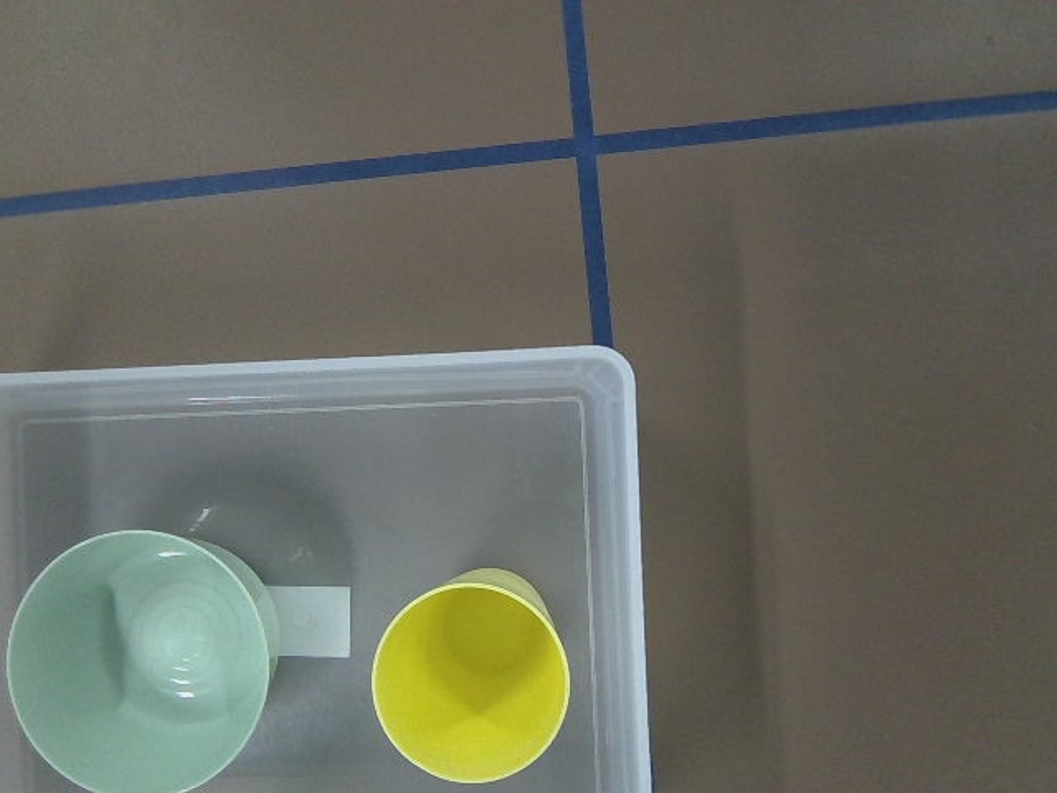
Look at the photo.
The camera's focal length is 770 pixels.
Moving the mint-green bowl at (141, 661) over to the yellow cup requires a horizontal shift in the frame to the right.
Horizontal move in the image needed to bring the yellow cup to the white label: left.
